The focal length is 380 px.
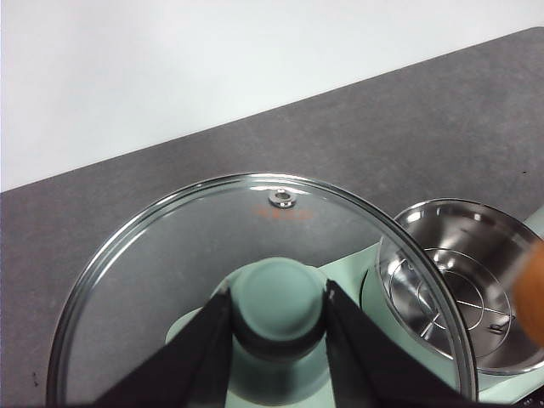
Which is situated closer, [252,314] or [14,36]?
[252,314]

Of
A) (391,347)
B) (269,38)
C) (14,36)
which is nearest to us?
(391,347)

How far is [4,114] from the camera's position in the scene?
1.530 ft

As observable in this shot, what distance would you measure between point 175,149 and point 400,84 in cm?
40.8

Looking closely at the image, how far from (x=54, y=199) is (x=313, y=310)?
533mm

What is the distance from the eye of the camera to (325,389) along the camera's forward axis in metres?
0.134

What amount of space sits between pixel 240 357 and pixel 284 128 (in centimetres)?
53.3

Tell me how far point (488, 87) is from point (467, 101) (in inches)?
2.50

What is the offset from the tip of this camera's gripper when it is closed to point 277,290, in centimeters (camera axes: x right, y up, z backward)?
(-0.1, 0.4, 0.9)

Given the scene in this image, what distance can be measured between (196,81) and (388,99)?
0.325m

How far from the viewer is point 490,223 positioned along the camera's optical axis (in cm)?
36.5

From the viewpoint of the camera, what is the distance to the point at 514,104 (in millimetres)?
663

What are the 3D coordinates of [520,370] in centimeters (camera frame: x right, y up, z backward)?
(17.5, -12.0, -27.9)

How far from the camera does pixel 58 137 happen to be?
522 millimetres

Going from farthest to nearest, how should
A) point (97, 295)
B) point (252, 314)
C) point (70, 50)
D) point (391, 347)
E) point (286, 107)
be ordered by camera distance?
point (286, 107) > point (70, 50) > point (97, 295) > point (252, 314) > point (391, 347)

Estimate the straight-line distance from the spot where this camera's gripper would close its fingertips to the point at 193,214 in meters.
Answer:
0.073

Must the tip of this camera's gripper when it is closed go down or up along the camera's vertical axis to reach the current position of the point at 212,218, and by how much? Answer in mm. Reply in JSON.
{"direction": "up", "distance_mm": 23}

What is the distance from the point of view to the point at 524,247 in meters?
0.352

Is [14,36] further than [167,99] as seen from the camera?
No

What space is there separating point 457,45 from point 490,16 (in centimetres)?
7.3

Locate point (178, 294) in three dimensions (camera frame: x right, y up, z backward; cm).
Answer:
(-4.4, -4.0, -17.0)

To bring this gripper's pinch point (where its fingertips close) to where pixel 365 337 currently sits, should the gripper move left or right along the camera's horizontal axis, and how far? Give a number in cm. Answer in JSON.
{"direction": "right", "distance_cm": 1.9}

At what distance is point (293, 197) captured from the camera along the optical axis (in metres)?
0.189

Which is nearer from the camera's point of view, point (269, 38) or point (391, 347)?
point (391, 347)

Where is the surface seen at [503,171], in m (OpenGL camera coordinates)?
(0.333, 0.049, -0.575)

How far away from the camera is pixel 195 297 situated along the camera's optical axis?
17.2 centimetres

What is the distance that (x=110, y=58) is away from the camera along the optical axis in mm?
473
